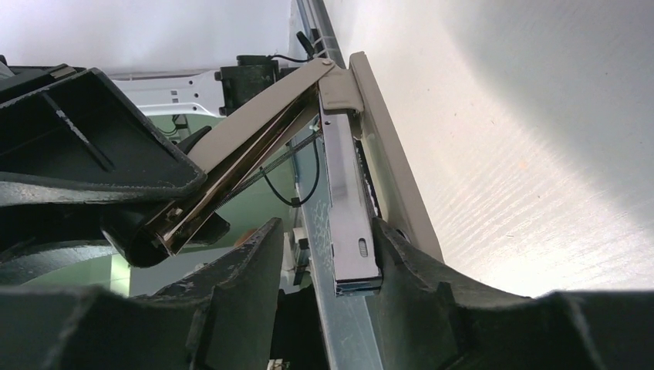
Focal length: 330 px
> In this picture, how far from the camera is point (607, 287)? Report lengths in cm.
13.3 centimeters, roughly.
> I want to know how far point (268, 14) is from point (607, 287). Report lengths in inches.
~29.6 inches
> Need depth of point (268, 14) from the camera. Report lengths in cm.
Point (268, 14) sits about 71.2 centimeters away.
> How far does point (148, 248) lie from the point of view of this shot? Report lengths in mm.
Close to 130 millimeters.
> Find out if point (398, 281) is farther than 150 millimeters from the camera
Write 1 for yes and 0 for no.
0
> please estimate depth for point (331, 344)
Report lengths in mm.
That's 726 millimeters.
